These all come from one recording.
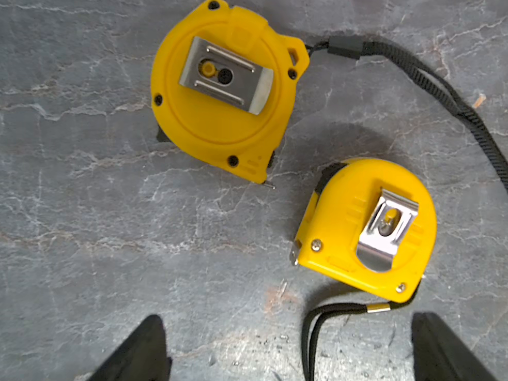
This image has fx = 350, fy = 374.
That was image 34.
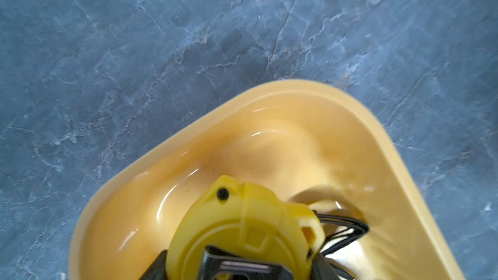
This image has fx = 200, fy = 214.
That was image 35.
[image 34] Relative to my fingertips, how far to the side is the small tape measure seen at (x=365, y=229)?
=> 3.4 cm right
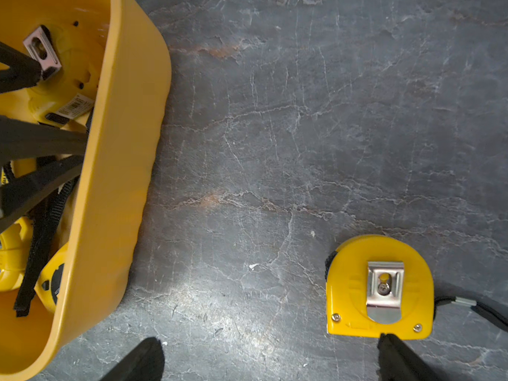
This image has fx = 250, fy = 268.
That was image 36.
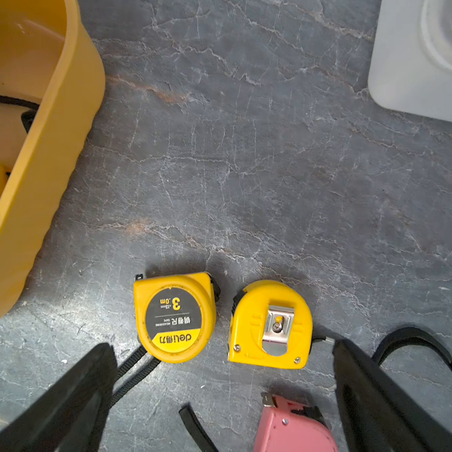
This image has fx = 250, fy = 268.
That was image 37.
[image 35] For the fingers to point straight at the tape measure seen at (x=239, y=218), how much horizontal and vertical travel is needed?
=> 0.1 cm right; 3.5 cm up
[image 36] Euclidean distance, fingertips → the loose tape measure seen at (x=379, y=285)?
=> 7.7 cm
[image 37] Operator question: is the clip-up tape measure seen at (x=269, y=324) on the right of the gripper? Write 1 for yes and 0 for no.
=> 1
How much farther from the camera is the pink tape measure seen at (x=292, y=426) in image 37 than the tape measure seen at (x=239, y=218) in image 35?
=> 11.0 cm
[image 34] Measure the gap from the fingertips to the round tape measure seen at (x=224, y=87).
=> 8.5 cm
